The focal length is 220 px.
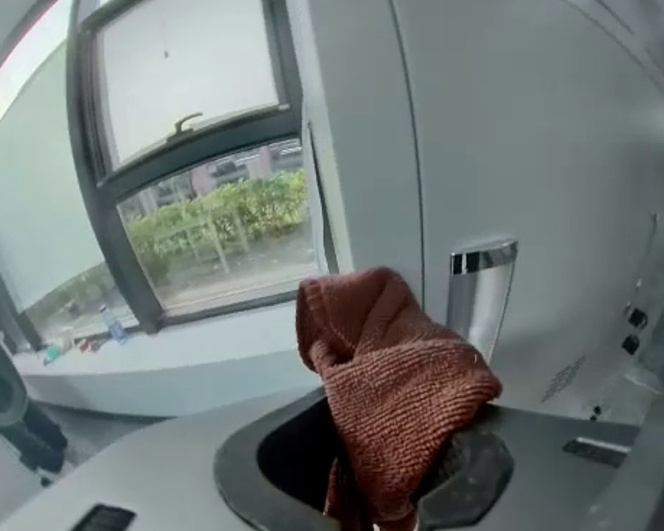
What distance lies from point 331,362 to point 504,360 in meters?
0.142

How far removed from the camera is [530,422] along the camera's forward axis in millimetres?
39

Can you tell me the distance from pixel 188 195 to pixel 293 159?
445 mm

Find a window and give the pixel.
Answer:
(201, 158)

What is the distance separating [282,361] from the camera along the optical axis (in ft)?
2.134

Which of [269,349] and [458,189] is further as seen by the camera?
[269,349]

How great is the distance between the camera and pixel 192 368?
0.655 m

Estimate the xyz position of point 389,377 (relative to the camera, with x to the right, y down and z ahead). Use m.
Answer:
(0.019, 0.037, 0.065)

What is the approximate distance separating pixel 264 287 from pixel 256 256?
0.453ft

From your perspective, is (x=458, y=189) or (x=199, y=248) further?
(x=199, y=248)

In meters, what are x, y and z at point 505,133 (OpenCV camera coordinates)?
(0.090, -0.073, 0.086)

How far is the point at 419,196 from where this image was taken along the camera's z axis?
0.098m

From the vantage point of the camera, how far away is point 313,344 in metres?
0.094

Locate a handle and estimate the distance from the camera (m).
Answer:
[478,295], 0.112 m

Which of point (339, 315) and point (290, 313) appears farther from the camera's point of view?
point (290, 313)

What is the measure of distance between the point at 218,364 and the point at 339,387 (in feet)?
2.468

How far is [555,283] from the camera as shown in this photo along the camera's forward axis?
0.362 feet

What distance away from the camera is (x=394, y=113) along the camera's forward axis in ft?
0.281

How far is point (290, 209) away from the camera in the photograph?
0.845 metres
